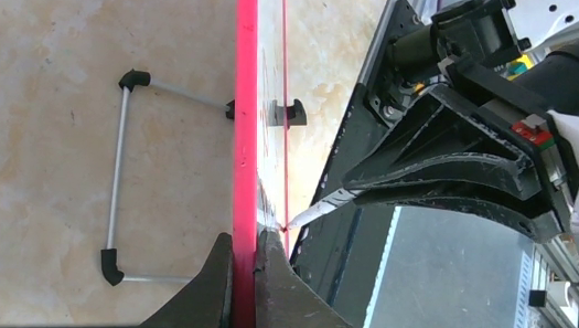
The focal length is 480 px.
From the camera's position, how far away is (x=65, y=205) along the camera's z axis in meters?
0.30

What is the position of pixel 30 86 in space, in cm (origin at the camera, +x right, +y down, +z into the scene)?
(-16.9, -5.0, 29.7)

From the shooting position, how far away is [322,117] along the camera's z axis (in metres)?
0.52

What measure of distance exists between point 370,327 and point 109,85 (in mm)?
357

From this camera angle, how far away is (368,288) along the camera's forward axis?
515 mm

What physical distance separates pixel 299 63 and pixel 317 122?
0.06 meters

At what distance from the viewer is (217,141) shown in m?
0.40

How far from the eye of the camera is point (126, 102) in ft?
1.13

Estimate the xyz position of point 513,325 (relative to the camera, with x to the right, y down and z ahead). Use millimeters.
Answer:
(345, 251, 759)

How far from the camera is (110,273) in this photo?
1.024ft

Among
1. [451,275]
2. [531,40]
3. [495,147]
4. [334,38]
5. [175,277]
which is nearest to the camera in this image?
[495,147]

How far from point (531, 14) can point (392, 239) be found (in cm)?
27.3

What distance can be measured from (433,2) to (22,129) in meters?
0.65

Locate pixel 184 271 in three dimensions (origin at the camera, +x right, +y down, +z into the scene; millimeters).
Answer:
(-81, 82, 358)

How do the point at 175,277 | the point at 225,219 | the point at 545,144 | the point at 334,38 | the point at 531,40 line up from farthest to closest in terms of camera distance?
1. the point at 334,38
2. the point at 531,40
3. the point at 225,219
4. the point at 175,277
5. the point at 545,144

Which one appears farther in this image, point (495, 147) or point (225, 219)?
point (225, 219)

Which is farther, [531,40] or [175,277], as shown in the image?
[531,40]

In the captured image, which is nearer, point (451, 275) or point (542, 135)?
point (542, 135)

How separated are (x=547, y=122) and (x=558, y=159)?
1.9cm

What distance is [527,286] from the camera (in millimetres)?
822

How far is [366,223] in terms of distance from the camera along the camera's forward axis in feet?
1.75

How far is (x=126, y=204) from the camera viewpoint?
1.090 feet

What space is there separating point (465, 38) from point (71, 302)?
18.17 inches
